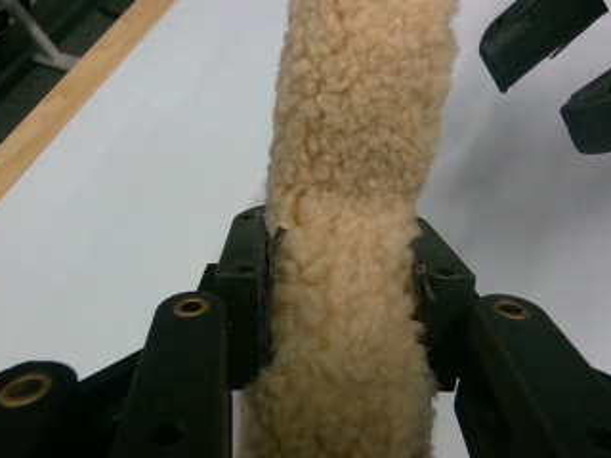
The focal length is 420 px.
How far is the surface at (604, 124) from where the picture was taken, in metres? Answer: Approximately 0.113 m.
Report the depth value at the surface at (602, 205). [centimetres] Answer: Approximately 23.0 cm.
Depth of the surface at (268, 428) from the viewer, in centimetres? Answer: Approximately 7.7 cm.
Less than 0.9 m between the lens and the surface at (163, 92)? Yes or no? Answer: Yes.
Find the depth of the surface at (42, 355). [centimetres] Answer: Approximately 24.9 cm.
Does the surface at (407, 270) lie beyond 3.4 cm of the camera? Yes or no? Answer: Yes.
